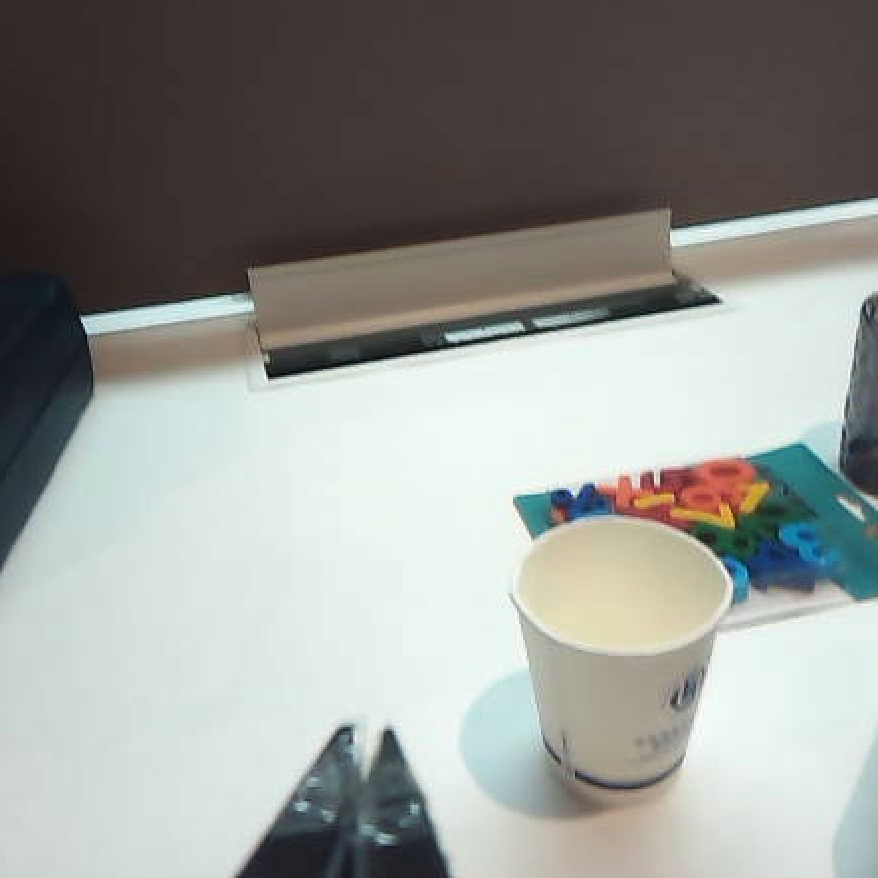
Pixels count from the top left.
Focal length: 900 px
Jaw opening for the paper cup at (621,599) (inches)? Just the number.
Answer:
2.5
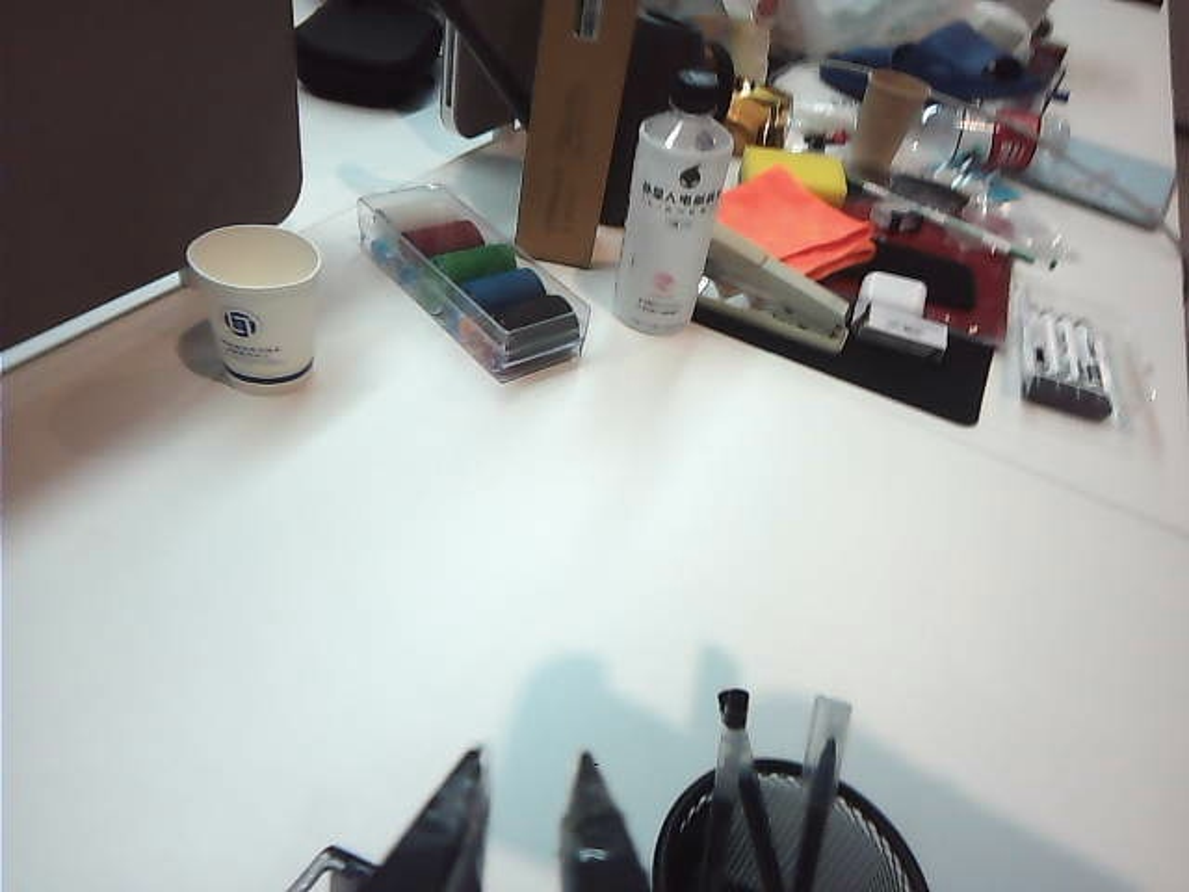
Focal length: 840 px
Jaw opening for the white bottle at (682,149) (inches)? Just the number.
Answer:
2.4
